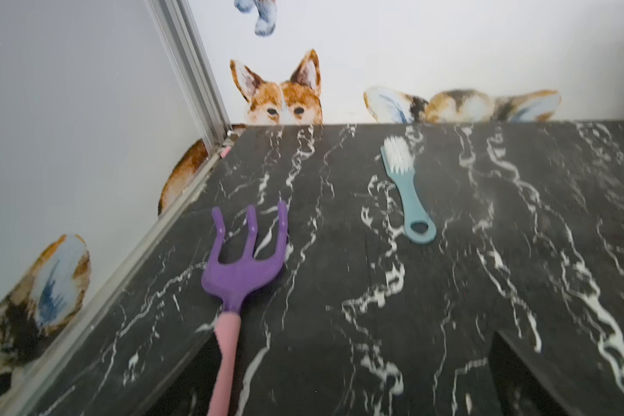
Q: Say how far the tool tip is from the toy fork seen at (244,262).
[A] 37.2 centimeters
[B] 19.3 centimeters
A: [B] 19.3 centimeters
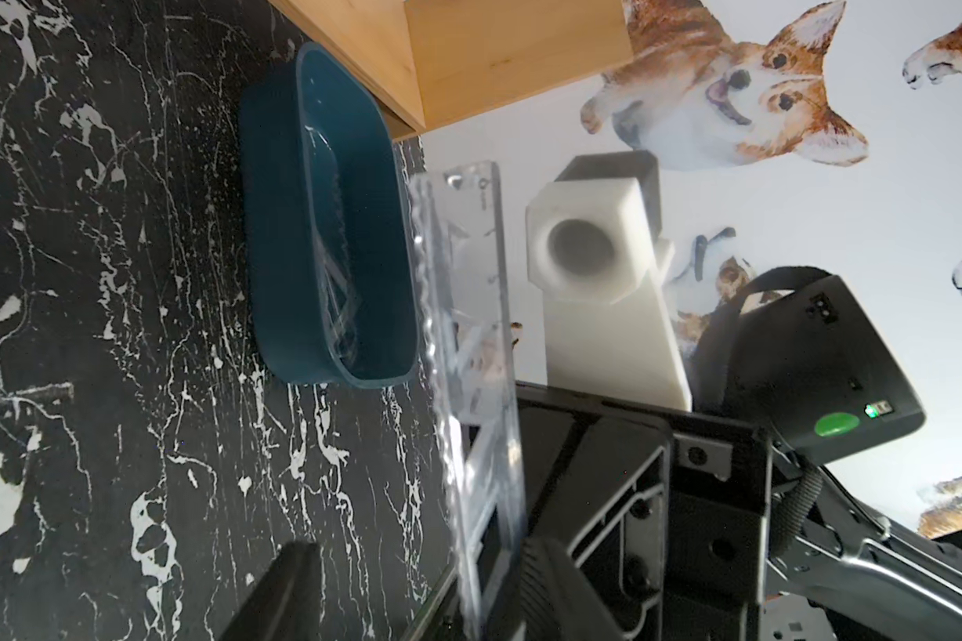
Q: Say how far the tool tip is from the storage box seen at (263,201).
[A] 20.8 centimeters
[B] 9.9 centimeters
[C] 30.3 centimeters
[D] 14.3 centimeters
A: [C] 30.3 centimeters
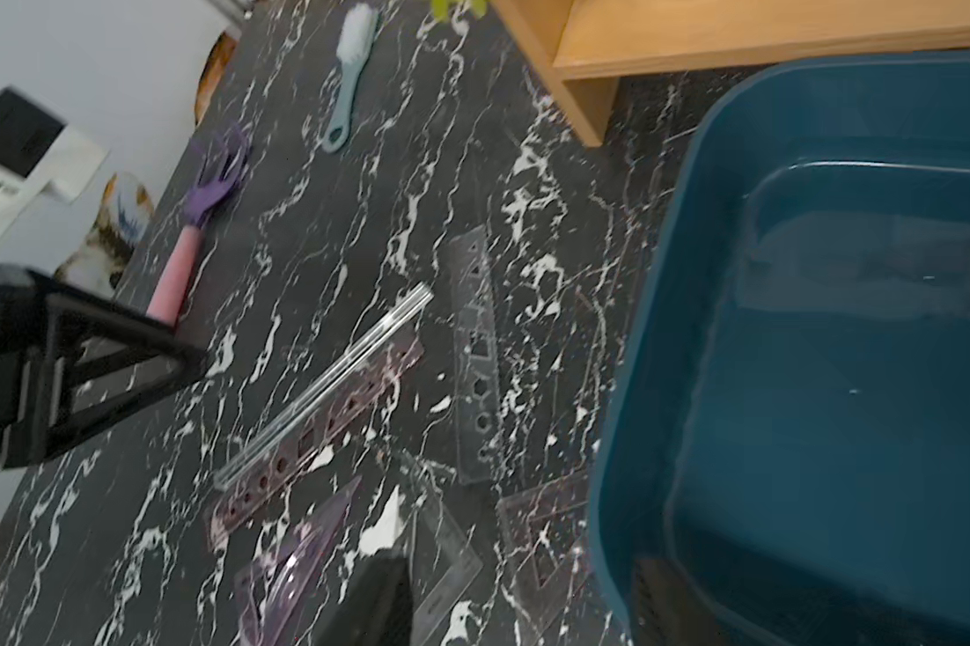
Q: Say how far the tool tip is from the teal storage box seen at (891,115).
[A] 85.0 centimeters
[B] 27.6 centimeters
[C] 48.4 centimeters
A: [B] 27.6 centimeters
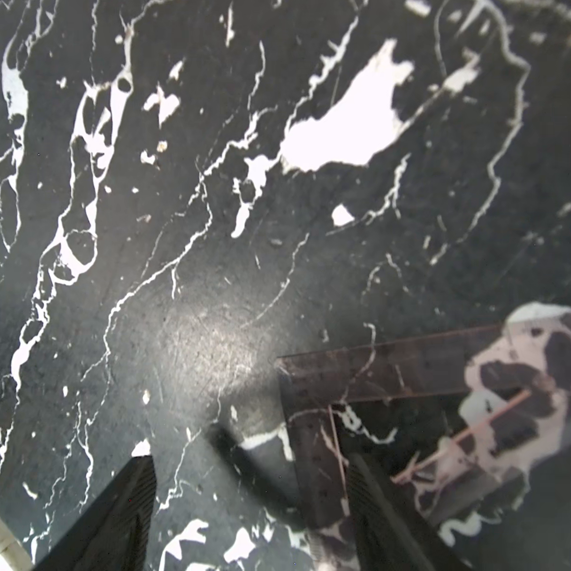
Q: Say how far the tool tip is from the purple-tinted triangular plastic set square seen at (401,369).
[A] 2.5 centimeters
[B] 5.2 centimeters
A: [B] 5.2 centimeters
